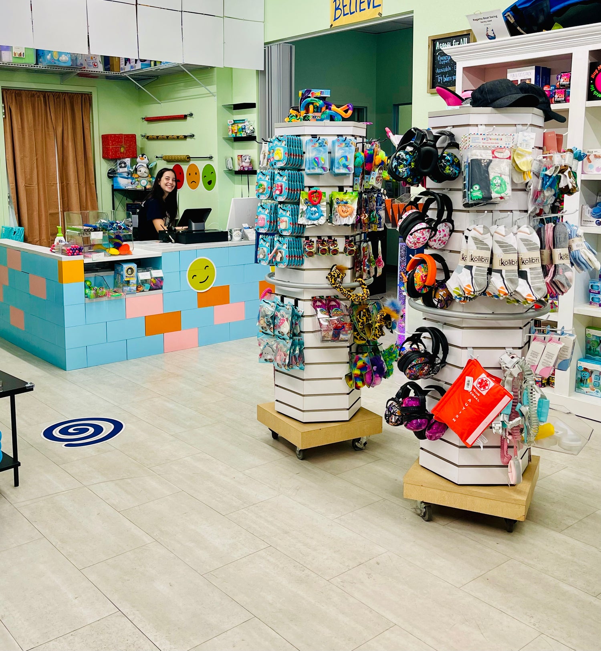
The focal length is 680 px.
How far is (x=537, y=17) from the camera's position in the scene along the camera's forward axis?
4.26m

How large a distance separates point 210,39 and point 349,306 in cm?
473

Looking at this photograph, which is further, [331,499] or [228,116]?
[228,116]

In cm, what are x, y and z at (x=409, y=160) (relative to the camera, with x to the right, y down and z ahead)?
(45, -68, 280)

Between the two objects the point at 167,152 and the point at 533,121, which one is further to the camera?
the point at 167,152

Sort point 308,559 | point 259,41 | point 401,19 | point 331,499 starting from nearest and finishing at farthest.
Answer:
point 308,559 → point 331,499 → point 401,19 → point 259,41

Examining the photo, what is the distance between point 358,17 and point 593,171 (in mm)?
3175

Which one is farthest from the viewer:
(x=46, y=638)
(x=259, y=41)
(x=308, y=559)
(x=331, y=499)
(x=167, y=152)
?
(x=167, y=152)

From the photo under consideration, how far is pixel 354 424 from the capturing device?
3.77 metres

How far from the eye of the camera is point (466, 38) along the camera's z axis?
17.8 feet

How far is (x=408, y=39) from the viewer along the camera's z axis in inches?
372

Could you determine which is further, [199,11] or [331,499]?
[199,11]

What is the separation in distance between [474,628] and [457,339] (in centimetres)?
112

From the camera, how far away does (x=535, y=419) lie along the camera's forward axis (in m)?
2.79

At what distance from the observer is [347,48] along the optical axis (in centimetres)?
955

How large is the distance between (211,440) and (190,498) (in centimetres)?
75

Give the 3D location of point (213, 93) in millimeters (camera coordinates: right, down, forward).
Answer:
(-1011, -2698, 7934)

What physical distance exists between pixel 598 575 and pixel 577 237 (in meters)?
1.34

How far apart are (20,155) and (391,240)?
530 centimetres

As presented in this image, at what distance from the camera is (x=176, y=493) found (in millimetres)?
3336

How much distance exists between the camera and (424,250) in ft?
9.59

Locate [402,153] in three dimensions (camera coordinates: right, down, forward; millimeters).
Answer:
(417, -707, 2811)

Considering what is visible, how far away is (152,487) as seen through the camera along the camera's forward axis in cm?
339
